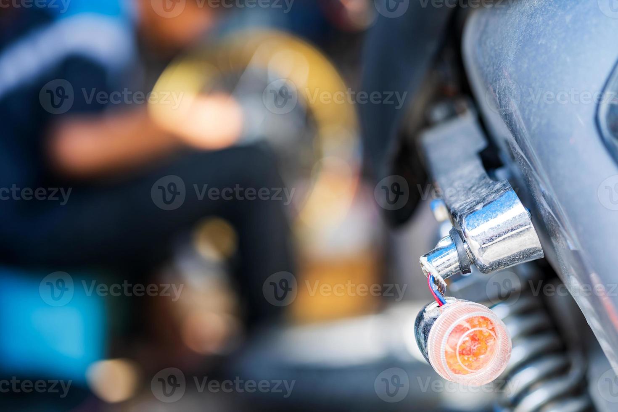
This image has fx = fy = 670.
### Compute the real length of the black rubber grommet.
Roughly 2.7 cm

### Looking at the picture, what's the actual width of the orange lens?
Roughly 4.7 cm

